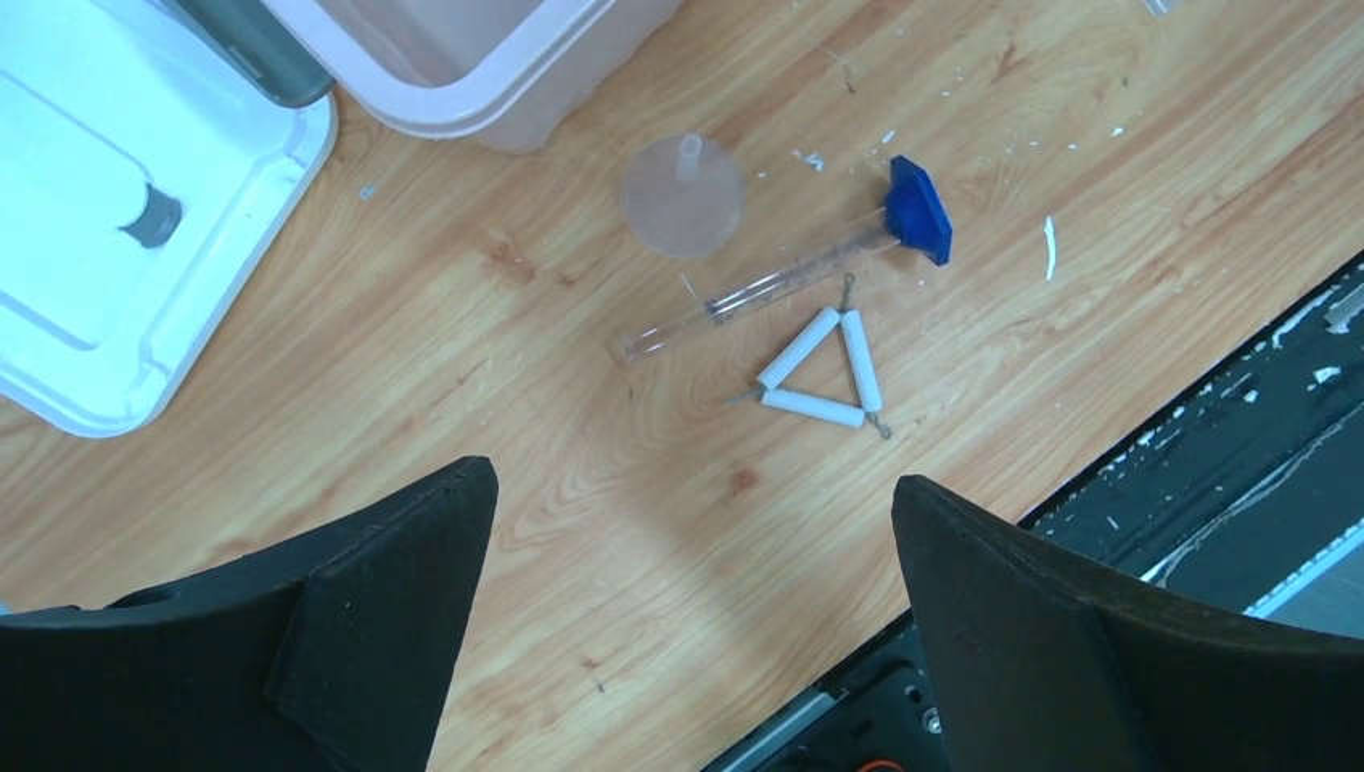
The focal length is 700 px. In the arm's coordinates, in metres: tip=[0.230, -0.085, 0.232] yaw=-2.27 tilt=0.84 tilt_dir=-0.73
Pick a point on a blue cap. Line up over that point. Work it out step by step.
Blue cap: at (916, 213)
Where the gripper would land: (683, 414)
Error right in the image ≈ 0.110 m
Error up in the image ≈ 0.100 m
Image right, in the arm's axes = (cos(yaw), sin(yaw)) = (cos(-2.27), sin(-2.27)) = (-0.644, -0.765)
Image up, in the arm's axes = (-sin(yaw), cos(yaw)) = (0.765, -0.644)
Move = error right * image right + error up * image up = 0.110 * (-0.644, -0.765) + 0.100 * (0.765, -0.644) = (0.006, -0.149) m
New position = tip + move = (0.230, -0.085) + (0.006, -0.149) = (0.236, -0.234) m
Length of the move = sqrt(0.006^2 + (-0.149)^2) = 0.149 m
Lined up already (within 0.02 m)? 0.149 >= 0.02, so no
